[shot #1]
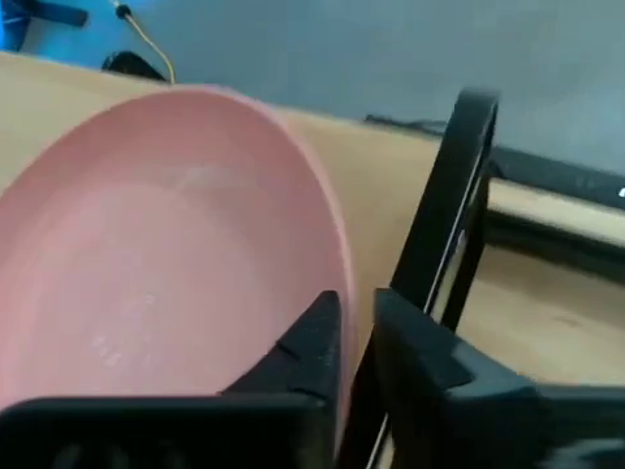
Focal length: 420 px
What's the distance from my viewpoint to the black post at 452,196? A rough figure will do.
0.12 m.
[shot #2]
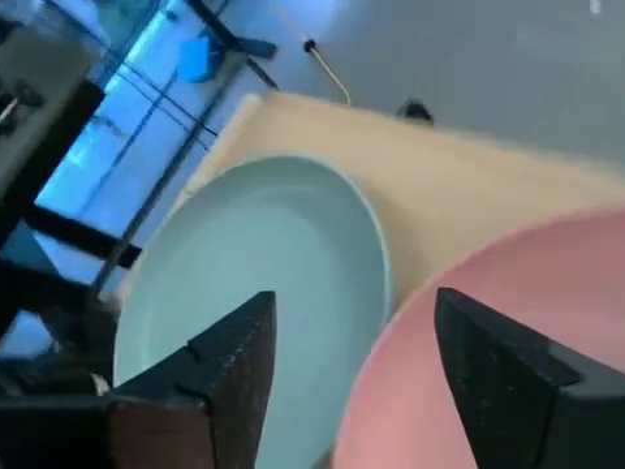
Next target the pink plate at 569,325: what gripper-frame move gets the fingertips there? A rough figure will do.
Right 0.08 m; down 0.02 m; forward 0.03 m.
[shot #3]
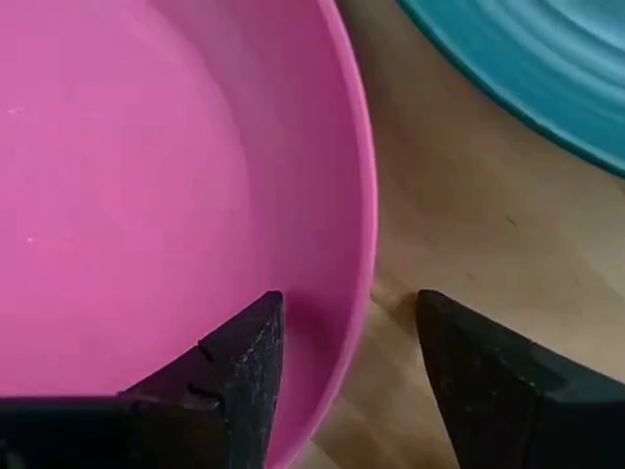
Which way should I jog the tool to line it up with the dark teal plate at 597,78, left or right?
Right.
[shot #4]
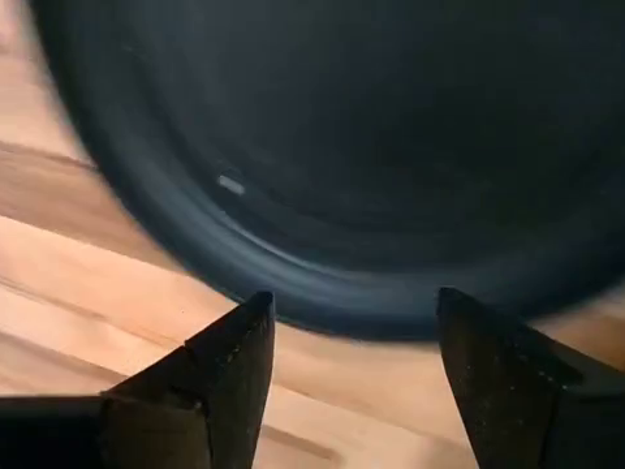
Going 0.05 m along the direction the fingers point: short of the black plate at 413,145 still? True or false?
False.
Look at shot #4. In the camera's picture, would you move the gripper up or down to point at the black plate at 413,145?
Up.
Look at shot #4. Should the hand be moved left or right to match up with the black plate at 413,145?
Right.
